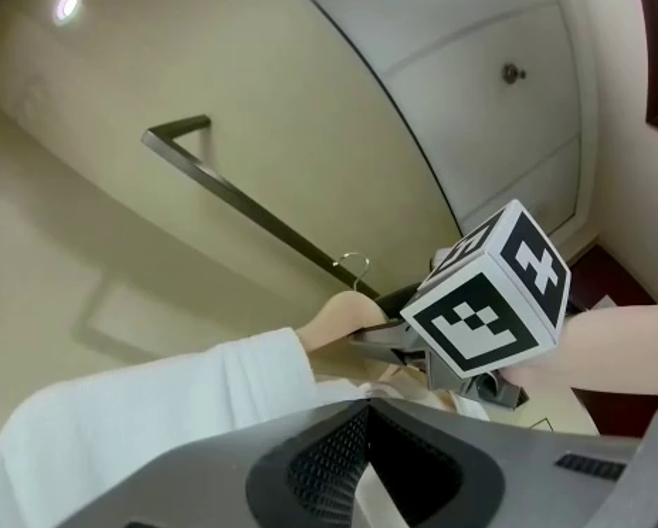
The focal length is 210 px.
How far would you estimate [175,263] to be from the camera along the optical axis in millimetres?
461

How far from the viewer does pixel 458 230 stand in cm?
62.4

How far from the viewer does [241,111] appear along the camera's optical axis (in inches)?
14.57

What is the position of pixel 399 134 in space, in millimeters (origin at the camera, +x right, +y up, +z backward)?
(145, 295, -432)

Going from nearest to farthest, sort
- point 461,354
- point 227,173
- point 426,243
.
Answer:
1. point 461,354
2. point 227,173
3. point 426,243

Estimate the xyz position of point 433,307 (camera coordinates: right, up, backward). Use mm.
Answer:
(60, -24, -112)

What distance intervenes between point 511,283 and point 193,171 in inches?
12.93

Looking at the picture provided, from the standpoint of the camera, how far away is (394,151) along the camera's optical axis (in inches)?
17.93

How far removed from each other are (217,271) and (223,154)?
0.284 meters

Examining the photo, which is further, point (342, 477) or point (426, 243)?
point (426, 243)

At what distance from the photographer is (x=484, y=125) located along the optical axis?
548mm

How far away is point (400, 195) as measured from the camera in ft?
1.730

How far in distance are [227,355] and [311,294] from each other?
524 mm

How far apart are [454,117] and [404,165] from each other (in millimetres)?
301

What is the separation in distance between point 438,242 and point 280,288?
1.732 ft

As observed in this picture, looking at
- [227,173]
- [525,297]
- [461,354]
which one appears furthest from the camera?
[227,173]

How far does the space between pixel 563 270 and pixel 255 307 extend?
600mm

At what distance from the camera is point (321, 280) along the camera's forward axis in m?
0.666

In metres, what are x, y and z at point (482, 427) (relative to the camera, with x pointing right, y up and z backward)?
(0.055, -0.061, -0.052)

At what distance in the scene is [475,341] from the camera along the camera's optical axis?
10.0 centimetres

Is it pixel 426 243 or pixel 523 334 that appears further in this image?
pixel 426 243

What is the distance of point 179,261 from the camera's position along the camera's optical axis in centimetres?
47.3

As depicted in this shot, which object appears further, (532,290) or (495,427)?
(532,290)
